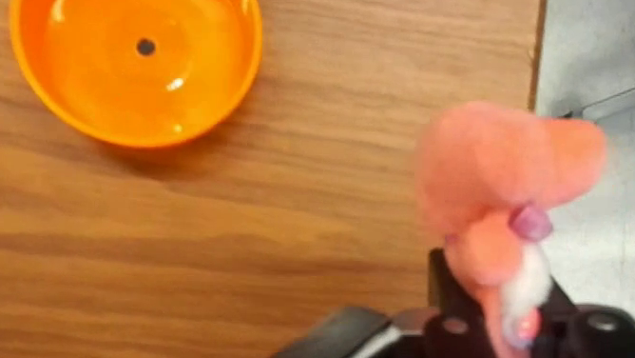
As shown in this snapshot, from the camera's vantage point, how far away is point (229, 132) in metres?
0.299

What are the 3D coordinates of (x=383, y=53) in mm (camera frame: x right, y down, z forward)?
(29, -53, 302)

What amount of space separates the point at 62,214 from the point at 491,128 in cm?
20.3

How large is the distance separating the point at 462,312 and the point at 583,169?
44 millimetres

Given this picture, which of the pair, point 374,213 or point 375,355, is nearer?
point 375,355

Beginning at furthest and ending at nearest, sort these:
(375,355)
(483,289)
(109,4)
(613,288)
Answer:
(613,288) → (109,4) → (483,289) → (375,355)

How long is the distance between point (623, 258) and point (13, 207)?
39.26 inches

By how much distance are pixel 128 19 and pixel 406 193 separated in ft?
0.436

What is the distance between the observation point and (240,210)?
0.978ft

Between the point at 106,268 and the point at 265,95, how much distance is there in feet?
0.321

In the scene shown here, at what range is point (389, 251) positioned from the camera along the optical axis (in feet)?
0.980

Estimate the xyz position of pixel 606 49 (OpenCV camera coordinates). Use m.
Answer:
(0.460, -0.206, 1.092)

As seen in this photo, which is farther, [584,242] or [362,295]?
[584,242]

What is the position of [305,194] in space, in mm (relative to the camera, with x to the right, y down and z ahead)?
(-5, 7, 299)

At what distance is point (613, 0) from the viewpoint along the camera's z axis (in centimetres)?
109.3

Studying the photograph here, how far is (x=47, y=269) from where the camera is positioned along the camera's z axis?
29.5 centimetres

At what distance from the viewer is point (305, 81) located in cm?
30.1

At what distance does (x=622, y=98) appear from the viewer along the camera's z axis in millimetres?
1003

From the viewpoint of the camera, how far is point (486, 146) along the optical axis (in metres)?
0.153

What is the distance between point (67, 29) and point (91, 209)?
0.236ft

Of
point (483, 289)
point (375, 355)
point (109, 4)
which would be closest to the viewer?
point (375, 355)

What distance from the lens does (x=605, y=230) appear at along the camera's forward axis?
3.536ft

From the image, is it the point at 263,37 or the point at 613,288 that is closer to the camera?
the point at 263,37
